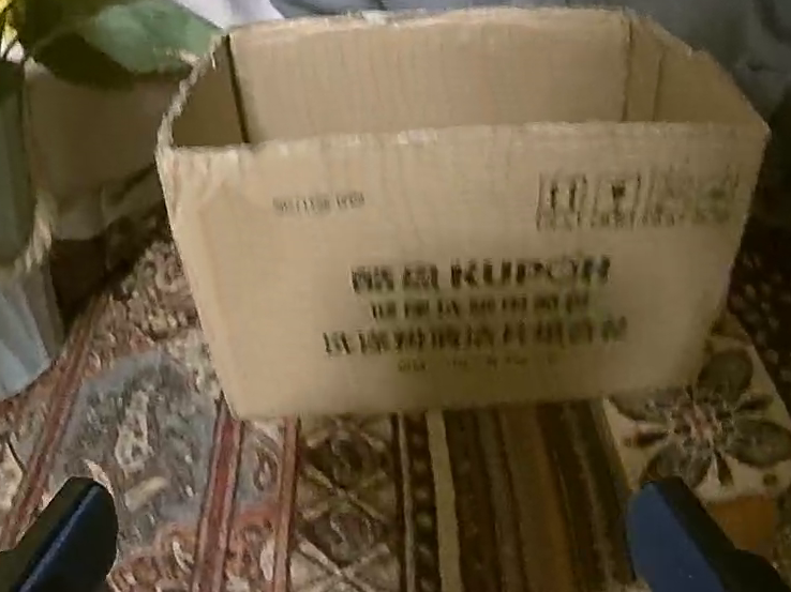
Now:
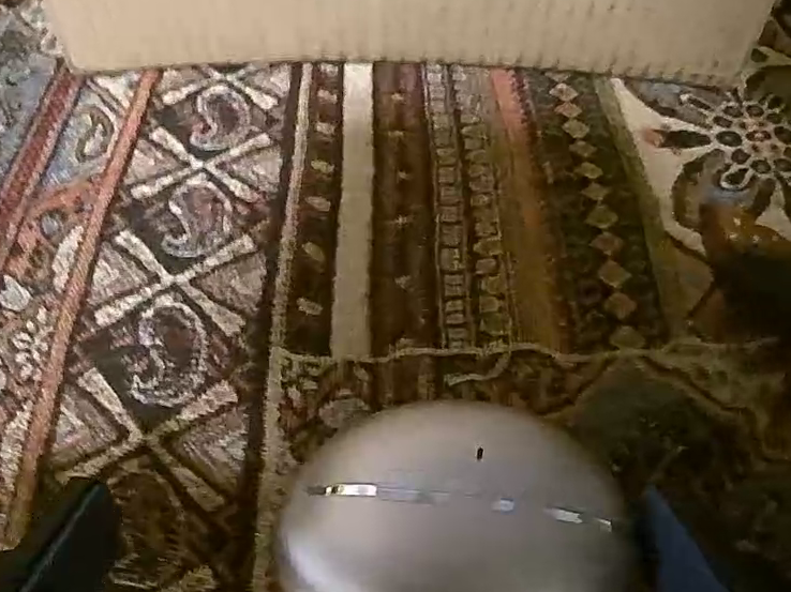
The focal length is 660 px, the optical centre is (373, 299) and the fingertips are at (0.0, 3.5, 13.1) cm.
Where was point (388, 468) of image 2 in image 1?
out of view
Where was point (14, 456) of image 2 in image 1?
out of view
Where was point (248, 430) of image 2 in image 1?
out of view
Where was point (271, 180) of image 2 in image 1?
[392, 505]
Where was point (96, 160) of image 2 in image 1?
[271, 489]
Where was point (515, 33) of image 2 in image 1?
[536, 384]
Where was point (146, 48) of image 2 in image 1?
[289, 404]
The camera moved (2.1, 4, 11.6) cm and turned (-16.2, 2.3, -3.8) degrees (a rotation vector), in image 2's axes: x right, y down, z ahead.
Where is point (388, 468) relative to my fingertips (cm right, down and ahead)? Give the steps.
In image 1: out of view, so can't triangulate
Depth ≈ 10.1 cm
Right of the camera = (x - centre x) × depth / focal length = (388 - 373) × 10.1 / 660 = 0.2 cm
Down from the camera = (y - centre y) × depth / focal length = (468 - 299) × 10.1 / 660 = 2.6 cm
Offset = (right, down, depth) - fingertips = (0.2, 2.6, 10.1) - (0.0, 3.5, 13.1) = (0.2, -0.9, -3.0) cm
Between the fingers? maybe
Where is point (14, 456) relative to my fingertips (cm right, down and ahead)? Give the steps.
In image 1: out of view, so can't triangulate
Depth ≈ 12.6 cm
Right of the camera ≈ -7.8 cm
Down from the camera ≈ 3.4 cm
Offset = (right, down, depth) - fingertips = (-7.8, 3.4, 12.6) - (0.0, 3.5, 13.1) = (-7.8, -0.1, -0.5) cm
Between the fingers? no
